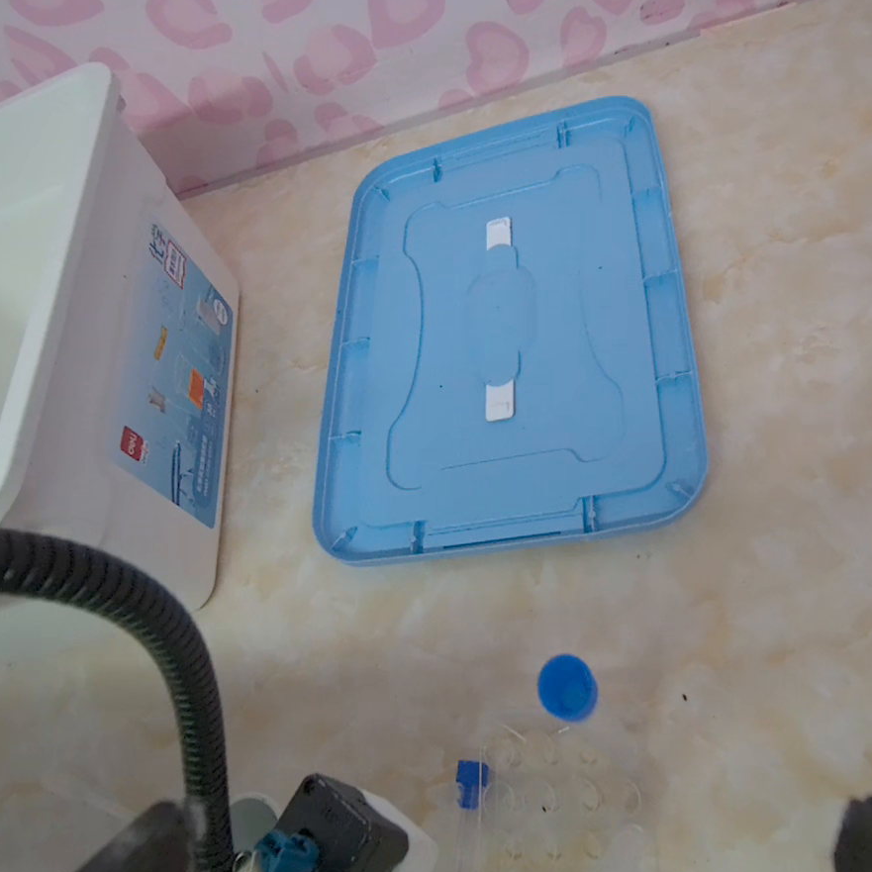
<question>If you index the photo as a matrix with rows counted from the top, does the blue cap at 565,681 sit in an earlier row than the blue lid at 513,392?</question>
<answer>no</answer>
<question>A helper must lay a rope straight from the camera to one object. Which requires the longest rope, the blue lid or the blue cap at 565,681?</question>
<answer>the blue lid</answer>
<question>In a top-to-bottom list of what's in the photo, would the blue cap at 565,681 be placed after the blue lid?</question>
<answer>yes</answer>
